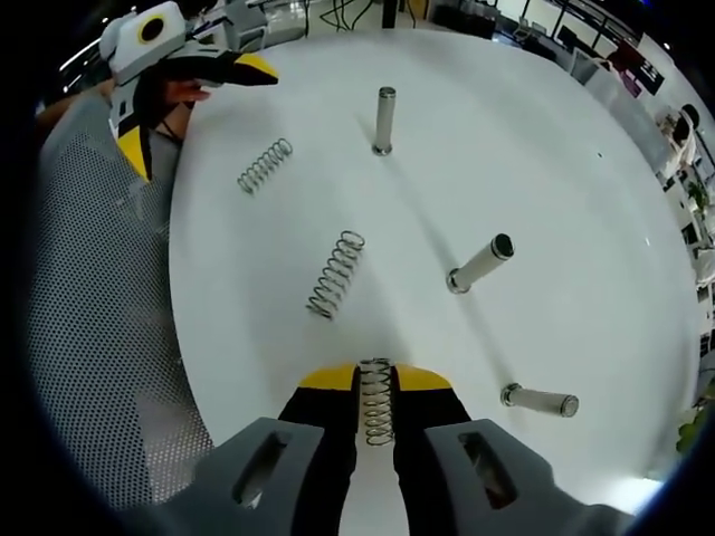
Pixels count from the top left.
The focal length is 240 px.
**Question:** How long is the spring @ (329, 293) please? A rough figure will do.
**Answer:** 2 inches.

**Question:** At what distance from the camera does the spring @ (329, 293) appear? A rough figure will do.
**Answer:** 5 inches.

